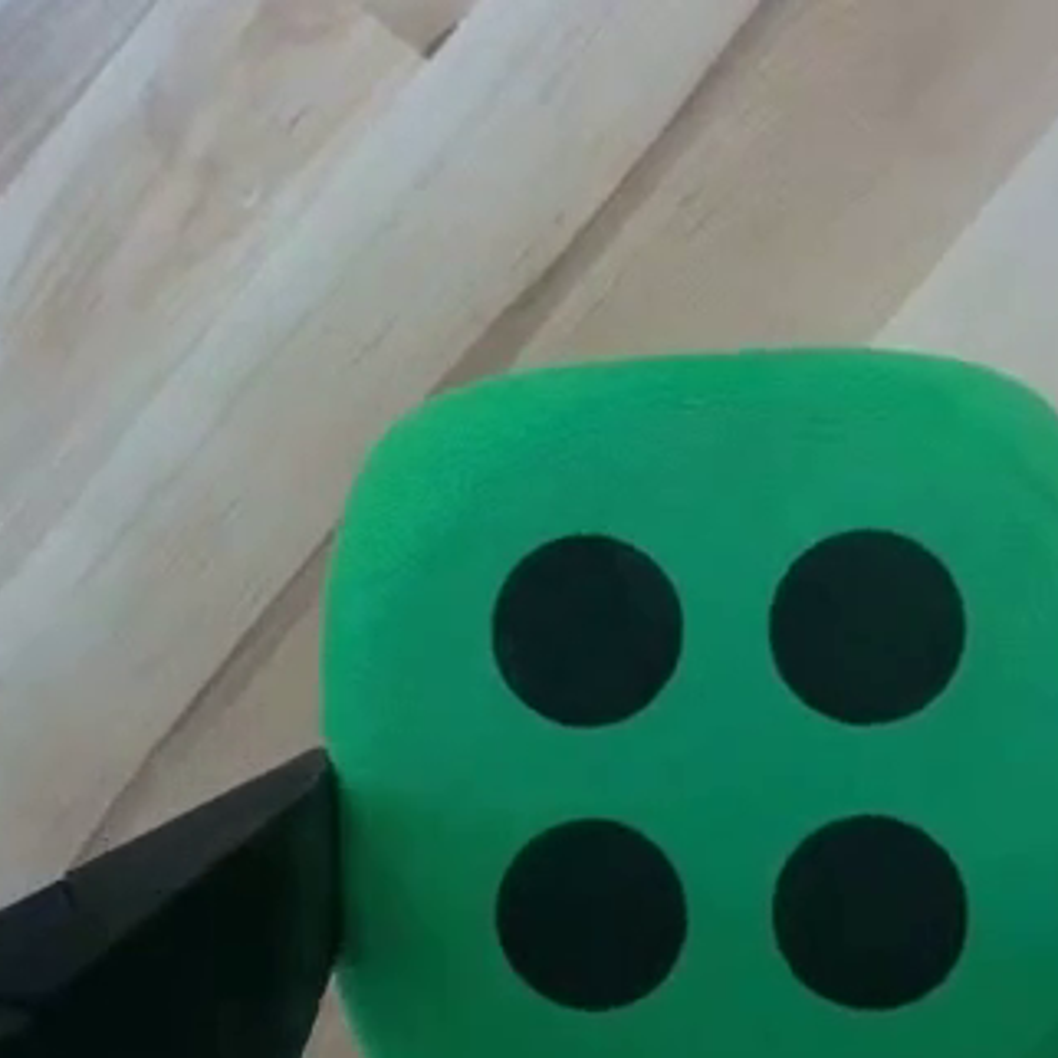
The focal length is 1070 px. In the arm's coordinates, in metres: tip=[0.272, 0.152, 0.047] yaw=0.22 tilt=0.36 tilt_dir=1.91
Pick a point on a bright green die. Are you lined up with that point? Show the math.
Bright green die: at (731, 757)
Where the gripper would land: (742, 785)
Offset right in the picture ≈ -0.002 m
Offset up in the picture ≈ 0.006 m
Picture right, in the arm's axes = (cos(yaw), sin(yaw)) = (cos(0.22), sin(0.22)) = (0.976, 0.218)
Picture up, in the arm's axes = (-sin(yaw), cos(yaw)) = (-0.218, 0.976)
Move = offset right · picture right + offset up · picture up = -0.002 · (0.976, 0.218) + 0.006 · (-0.218, 0.976) = (-0.003, 0.005) m
Goal = tip + move = (0.272, 0.152) + (-0.003, 0.005) = (0.269, 0.157) m
Distance to move = √((-0.003)² + 0.005²) = 0.006 m
Lined up (within 0.02 m)? 0.006 < 0.02, so yes
